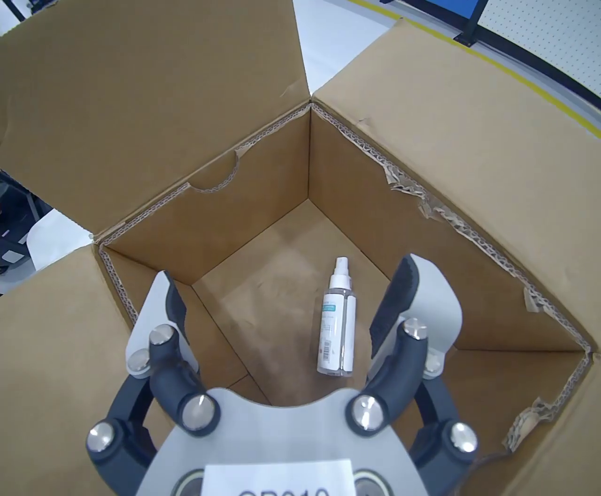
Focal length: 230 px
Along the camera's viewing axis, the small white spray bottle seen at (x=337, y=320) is 10.0 inches out.
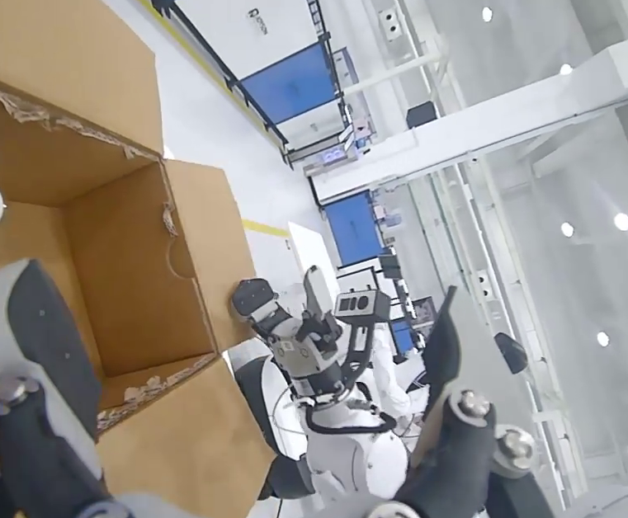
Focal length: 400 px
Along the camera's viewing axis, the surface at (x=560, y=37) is 197.5 inches out.
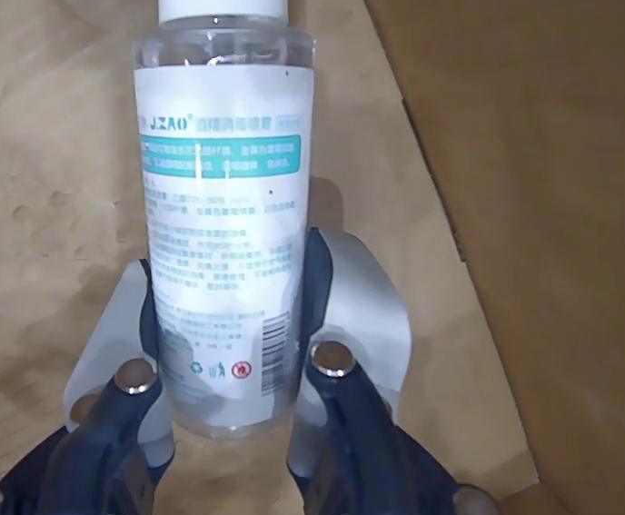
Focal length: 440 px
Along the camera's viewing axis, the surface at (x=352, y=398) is 3.2 inches out.
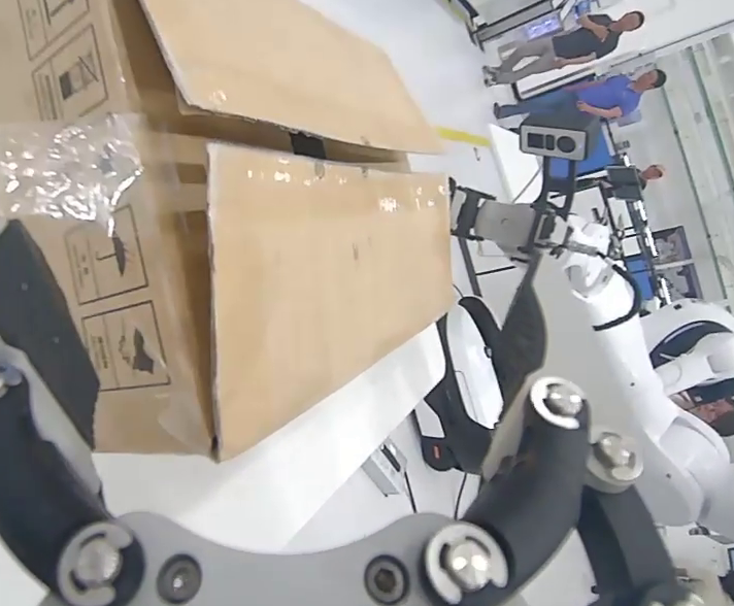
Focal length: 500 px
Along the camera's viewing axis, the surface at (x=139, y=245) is 7.0 inches out.
